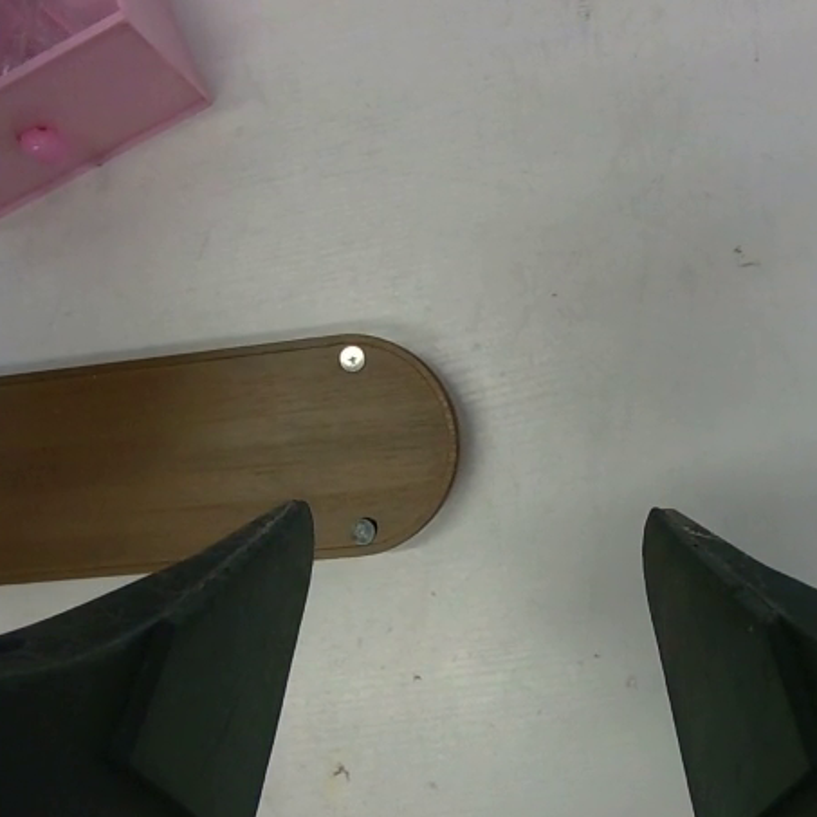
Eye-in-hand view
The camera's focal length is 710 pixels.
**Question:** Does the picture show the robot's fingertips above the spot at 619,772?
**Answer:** Yes.

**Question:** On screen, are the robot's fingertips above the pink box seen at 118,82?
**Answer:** No.

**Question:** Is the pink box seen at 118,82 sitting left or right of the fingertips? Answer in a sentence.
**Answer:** For alignment with the pink box seen at 118,82, the direction of travel is left.

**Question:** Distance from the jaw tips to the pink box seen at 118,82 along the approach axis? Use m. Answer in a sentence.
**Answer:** The gripper's remaining advance to be level with the pink box seen at 118,82 is 0.234 meters.

